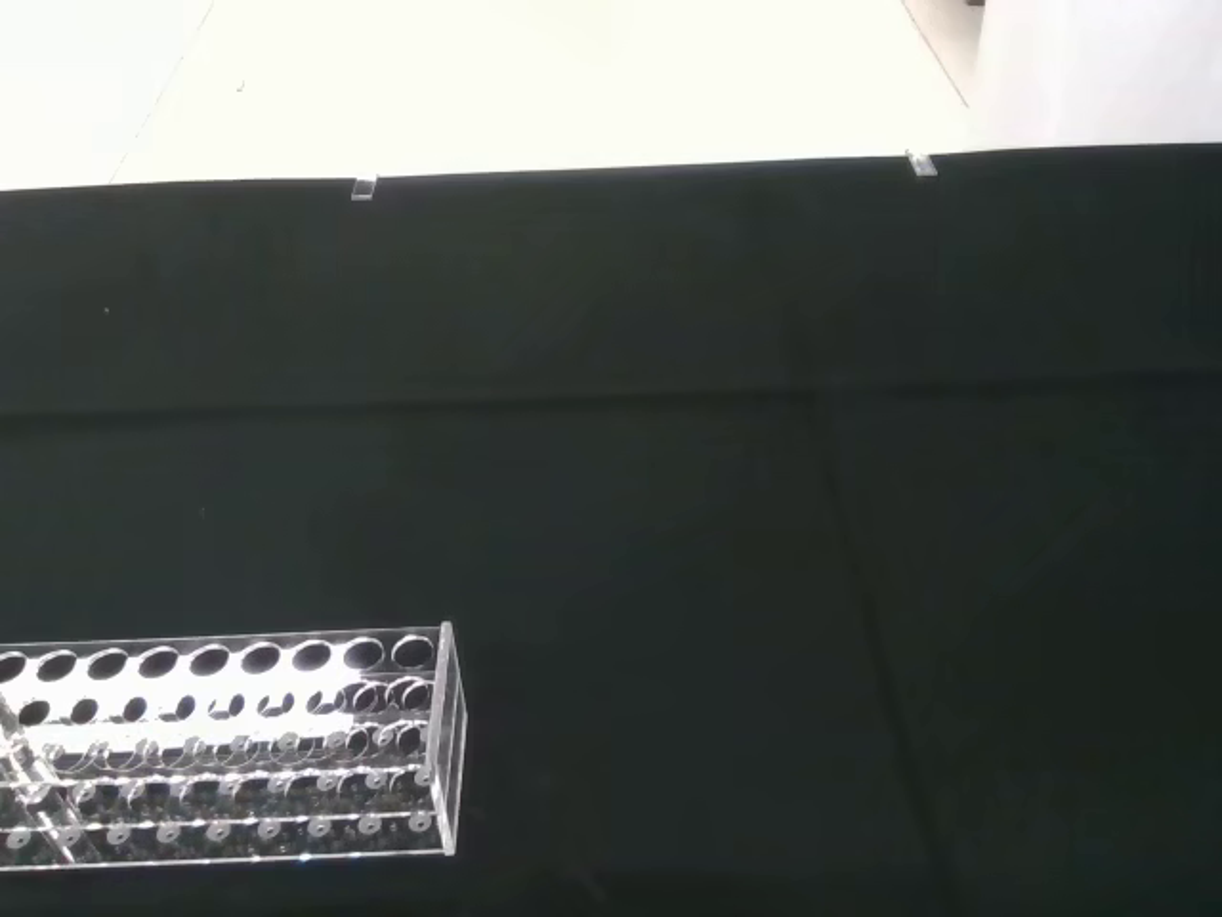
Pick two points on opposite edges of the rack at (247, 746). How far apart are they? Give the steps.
Actual size ≈ 10.5 cm
Edges: (227, 637), (235, 860)
Apparent size = √((235 - 227)² + (860 - 637)²) = 223 px
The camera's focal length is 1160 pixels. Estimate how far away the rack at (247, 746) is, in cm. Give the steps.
Depth = focal length · actual size / apparent size = 1160 · 10.5 / 223 = 54.6 cm
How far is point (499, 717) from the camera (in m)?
0.61
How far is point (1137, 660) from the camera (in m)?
0.63
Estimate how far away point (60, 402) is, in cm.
81.1
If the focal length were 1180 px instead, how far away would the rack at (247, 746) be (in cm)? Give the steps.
Depth = focal length · actual size / apparent size = 1180 · 10.5 / 223 = 55.6 cm
